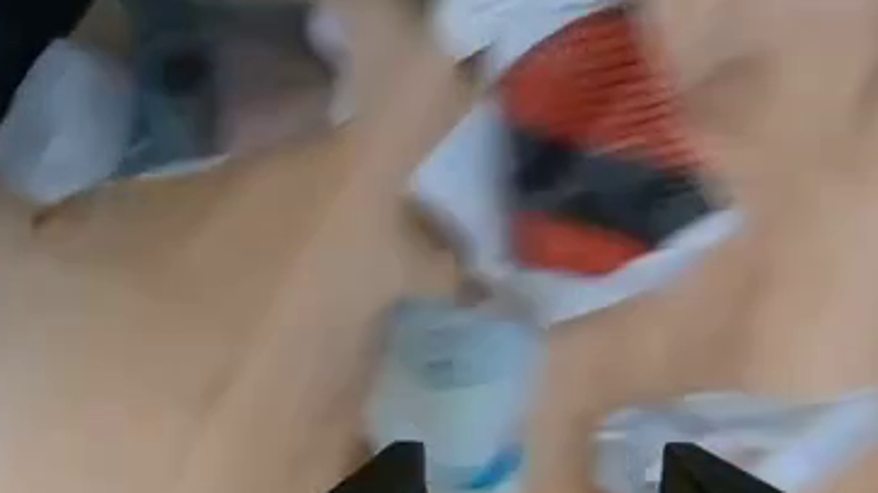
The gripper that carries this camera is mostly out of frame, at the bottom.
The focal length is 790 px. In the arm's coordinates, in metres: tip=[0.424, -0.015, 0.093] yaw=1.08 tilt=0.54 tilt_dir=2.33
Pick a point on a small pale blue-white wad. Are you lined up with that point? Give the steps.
Small pale blue-white wad: at (453, 395)
Spot straight below the gripper: (475, 479)
Offset right in the image ≈ -0.005 m
Offset up in the image ≈ 0.016 m
Image right, in the arm's axes = (cos(yaw), sin(yaw)) = (cos(1.08), sin(1.08)) = (0.471, 0.882)
Image up, in the arm's axes = (-sin(yaw), cos(yaw)) = (-0.882, 0.471)
Move = offset right × image right + offset up × image up = -0.005 × (0.471, 0.882) + 0.016 × (-0.882, 0.471) = (-0.016, 0.003) m
Goal = tip + move = (0.424, -0.015) + (-0.016, 0.003) = (0.408, -0.012) m
Length of the move = √((-0.016)² + 0.003²) = 0.016 m
Lined up (within 0.02 m)? 0.016 < 0.02, so yes
